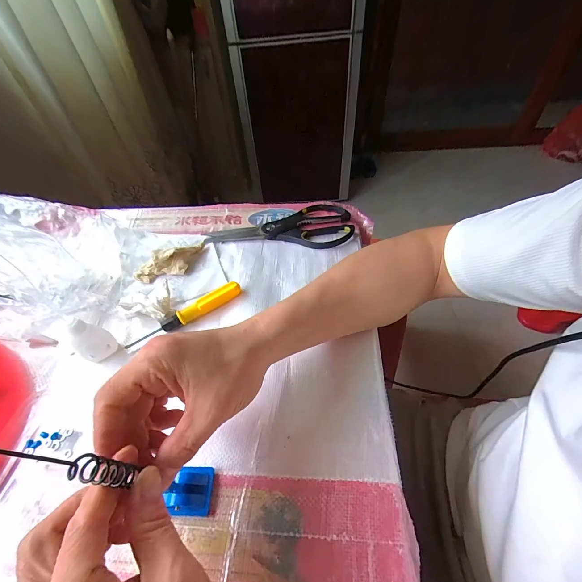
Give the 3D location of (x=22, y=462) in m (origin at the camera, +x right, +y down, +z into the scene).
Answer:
(-0.243, 0.155, 0.254)

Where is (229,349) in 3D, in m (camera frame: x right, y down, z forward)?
(-0.044, 0.043, 0.209)

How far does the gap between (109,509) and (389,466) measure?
20.2 cm

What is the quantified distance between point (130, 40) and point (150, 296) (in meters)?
1.645

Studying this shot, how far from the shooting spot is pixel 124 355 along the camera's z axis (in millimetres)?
335

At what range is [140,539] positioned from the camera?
147 millimetres

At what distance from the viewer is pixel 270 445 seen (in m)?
0.255

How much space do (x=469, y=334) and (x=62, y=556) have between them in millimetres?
689

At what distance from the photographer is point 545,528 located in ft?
0.747

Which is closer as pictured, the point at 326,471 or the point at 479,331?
the point at 326,471

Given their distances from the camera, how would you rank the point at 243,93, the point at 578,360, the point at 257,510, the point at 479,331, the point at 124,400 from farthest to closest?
the point at 243,93 > the point at 479,331 > the point at 578,360 > the point at 257,510 > the point at 124,400

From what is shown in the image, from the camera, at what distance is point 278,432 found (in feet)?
0.858

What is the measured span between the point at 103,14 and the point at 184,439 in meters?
1.443

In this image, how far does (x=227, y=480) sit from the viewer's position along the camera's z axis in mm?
239

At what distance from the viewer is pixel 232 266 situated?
40.5 cm

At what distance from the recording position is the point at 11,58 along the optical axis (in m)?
0.760

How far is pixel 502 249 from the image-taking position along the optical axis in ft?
0.846

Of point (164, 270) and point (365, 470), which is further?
point (164, 270)

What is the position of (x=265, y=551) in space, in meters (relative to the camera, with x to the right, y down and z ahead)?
(-0.019, 0.191, 0.206)

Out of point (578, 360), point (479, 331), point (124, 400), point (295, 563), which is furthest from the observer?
point (479, 331)

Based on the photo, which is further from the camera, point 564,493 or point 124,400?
point 564,493

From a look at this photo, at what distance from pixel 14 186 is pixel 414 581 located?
1.391m

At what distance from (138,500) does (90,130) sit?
133.4cm
